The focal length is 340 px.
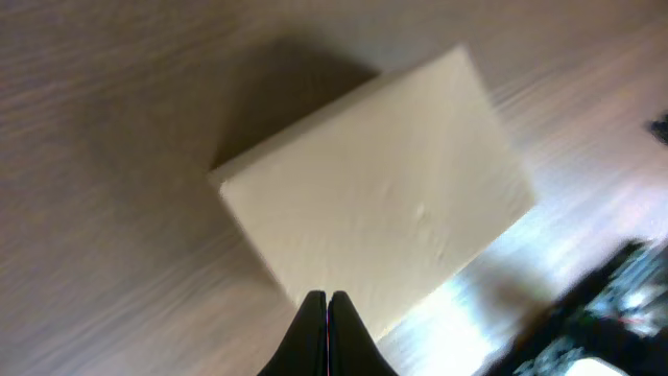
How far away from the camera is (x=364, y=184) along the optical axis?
219 millimetres

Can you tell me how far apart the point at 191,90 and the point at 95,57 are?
0.217 ft

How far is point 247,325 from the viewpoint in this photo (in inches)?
12.14

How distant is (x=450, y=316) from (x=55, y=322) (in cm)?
38.1

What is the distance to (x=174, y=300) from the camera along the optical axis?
28.1cm

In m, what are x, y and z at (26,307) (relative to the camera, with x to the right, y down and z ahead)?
(-0.224, 0.086, 0.243)

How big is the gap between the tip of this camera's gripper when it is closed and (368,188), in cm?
13.2

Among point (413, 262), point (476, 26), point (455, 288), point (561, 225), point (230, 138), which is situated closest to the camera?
point (413, 262)

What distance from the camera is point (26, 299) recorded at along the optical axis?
9.57 inches

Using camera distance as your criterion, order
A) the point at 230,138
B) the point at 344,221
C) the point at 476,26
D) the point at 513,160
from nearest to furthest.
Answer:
the point at 344,221, the point at 513,160, the point at 230,138, the point at 476,26

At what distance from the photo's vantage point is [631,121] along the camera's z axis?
0.490 metres

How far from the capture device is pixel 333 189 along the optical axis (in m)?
0.212

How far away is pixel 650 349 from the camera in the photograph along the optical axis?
40.3 centimetres

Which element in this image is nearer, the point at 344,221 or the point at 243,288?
the point at 344,221

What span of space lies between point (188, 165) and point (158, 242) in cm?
6.7

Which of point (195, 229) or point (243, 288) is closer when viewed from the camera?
point (195, 229)

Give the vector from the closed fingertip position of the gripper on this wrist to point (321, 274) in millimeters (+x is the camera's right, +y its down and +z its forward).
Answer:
(-7, 21, 122)

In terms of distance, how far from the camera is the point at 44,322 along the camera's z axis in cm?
24.9

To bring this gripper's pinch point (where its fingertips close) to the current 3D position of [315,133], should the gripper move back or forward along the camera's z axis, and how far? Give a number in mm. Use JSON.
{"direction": "forward", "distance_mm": 109}

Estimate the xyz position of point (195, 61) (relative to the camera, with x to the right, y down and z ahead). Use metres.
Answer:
(-0.110, -0.101, 0.266)

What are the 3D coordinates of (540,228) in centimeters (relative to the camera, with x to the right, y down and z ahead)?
(27.0, 5.2, 44.2)

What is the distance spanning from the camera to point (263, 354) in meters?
0.318

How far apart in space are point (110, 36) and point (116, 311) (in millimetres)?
210

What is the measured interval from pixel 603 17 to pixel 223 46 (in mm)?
485

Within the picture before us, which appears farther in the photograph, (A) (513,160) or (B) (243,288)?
(B) (243,288)

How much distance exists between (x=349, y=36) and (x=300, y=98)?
75 millimetres

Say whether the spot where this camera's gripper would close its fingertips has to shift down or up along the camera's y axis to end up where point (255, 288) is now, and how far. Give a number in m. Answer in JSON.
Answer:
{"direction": "down", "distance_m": 0.057}
